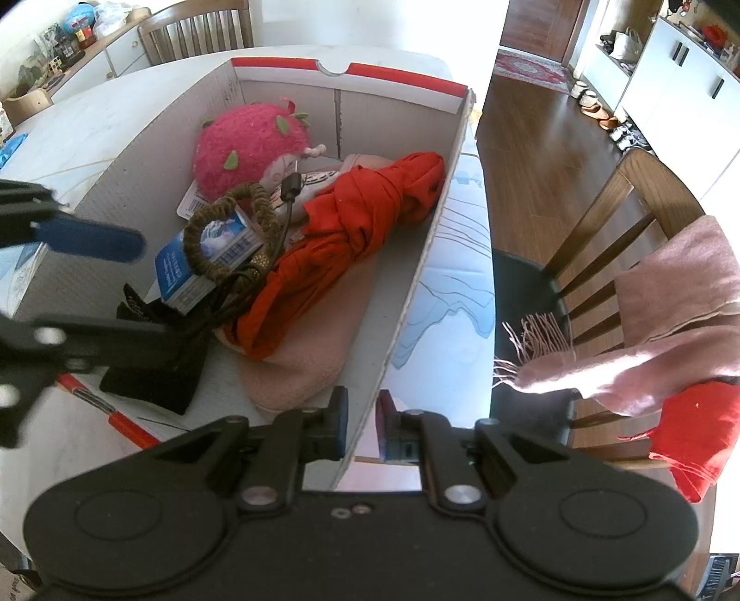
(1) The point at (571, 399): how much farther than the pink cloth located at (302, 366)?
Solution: 11.7 inches.
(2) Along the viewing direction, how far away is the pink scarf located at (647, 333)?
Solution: 13.6 inches.
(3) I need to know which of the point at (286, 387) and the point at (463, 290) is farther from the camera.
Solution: The point at (463, 290).
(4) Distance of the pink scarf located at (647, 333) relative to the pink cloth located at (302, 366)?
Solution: 17.2 inches.
